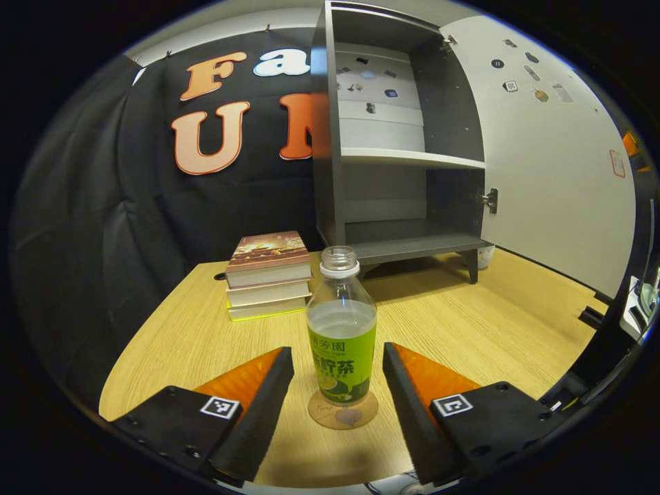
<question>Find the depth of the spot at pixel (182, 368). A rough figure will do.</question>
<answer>0.26m</answer>
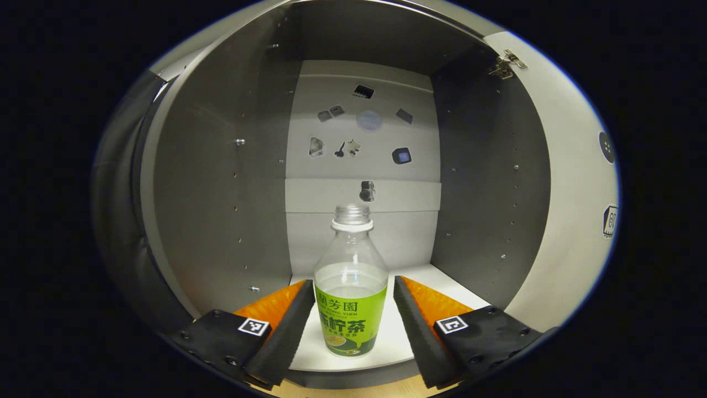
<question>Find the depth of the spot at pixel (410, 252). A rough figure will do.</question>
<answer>0.40m</answer>
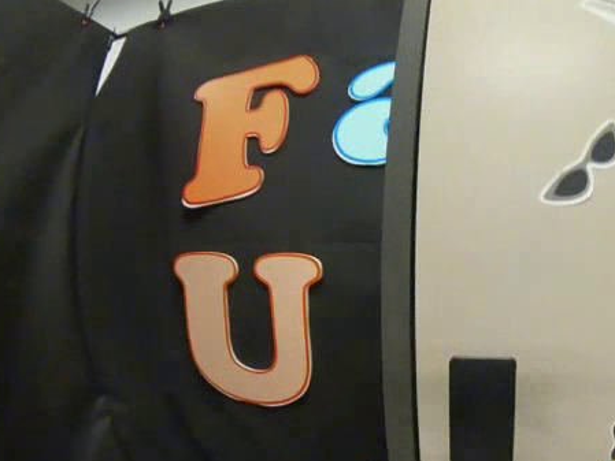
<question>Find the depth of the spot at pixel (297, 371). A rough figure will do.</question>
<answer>0.76m</answer>
